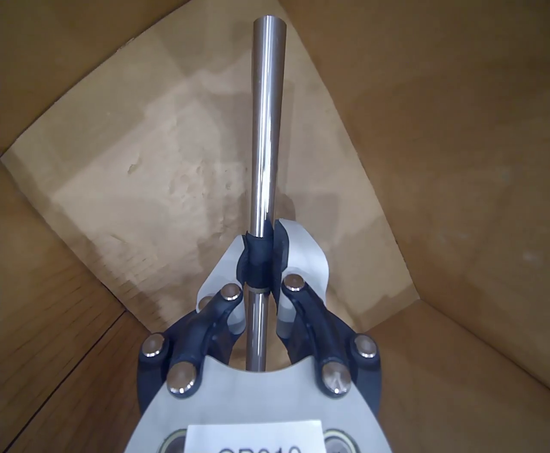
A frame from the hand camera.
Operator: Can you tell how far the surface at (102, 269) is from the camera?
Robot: 15.5 cm.
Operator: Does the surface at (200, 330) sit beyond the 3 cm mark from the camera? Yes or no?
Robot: Yes.
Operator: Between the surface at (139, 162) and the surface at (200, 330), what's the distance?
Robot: Straight line: 12.6 cm.
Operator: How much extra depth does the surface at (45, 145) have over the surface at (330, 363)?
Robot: Looks like 6.7 cm.
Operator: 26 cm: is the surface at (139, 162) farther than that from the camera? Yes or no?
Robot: No.
